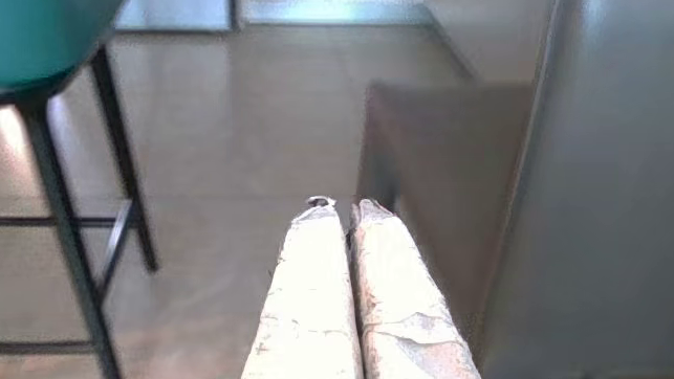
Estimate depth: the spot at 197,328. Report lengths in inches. The spot at 197,328 sits about 48.4 in away.
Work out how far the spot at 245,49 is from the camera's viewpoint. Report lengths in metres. 2.415 m from the camera.
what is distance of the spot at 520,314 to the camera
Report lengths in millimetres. 413 mm, roughly.
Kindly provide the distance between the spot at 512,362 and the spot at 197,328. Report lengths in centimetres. Approximately 88.8 cm.
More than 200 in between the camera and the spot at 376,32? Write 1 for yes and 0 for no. 0
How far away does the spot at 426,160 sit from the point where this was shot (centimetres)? It's roughly 62.6 cm from the lens.
